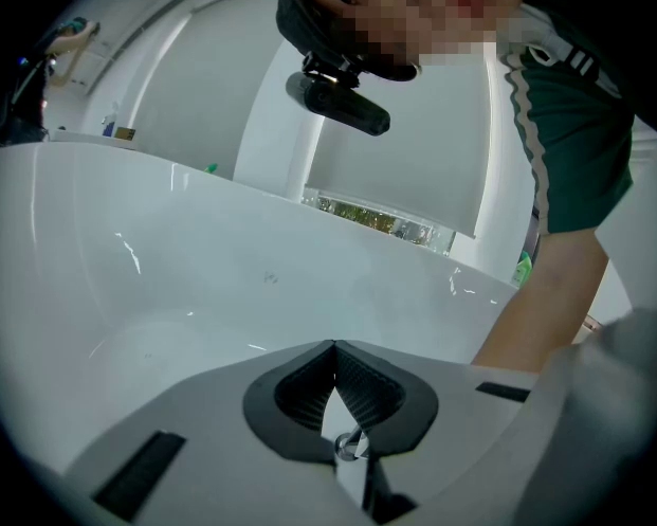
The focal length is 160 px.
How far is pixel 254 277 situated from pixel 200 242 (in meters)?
0.217

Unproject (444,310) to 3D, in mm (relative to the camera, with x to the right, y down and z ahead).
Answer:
(286, 118, 332)

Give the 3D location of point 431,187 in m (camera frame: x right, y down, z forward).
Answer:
(0.398, -0.294, 0.523)

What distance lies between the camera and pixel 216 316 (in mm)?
422

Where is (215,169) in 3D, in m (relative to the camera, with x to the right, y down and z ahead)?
(-0.471, -0.387, 0.529)

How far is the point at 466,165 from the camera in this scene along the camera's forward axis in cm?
46.6

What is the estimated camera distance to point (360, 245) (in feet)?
1.191

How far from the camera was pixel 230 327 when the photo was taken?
41.7cm

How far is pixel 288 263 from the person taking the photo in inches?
15.53

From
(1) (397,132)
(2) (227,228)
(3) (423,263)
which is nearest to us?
(3) (423,263)

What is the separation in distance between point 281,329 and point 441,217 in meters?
0.704

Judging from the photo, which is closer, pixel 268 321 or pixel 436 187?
pixel 268 321

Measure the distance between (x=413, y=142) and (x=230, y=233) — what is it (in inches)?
28.07

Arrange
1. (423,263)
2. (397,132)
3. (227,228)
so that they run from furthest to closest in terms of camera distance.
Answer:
(397,132), (227,228), (423,263)

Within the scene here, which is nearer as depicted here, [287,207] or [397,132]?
[287,207]

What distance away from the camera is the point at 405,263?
34.5cm

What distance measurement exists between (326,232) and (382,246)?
134mm

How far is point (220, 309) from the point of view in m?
0.425

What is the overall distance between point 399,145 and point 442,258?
46.8 centimetres

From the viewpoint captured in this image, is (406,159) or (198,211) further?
(406,159)

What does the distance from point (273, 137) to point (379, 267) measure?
48.6 cm

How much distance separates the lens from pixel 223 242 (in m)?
0.412

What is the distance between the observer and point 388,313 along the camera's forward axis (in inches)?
14.37
